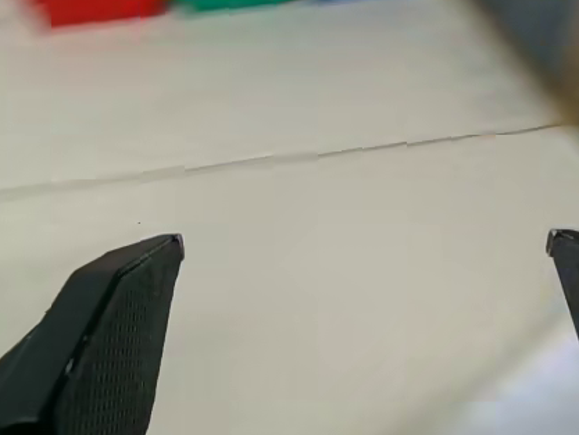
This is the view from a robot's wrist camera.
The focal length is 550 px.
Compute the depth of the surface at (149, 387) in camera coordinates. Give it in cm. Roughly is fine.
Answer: 9 centimetres
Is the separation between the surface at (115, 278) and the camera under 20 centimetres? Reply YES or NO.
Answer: YES
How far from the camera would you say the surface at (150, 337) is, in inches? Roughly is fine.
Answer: 3 inches
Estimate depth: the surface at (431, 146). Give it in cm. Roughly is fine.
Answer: 38 centimetres
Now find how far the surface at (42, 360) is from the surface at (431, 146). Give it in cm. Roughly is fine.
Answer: 34 centimetres
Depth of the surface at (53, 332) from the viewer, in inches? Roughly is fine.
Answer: 3 inches
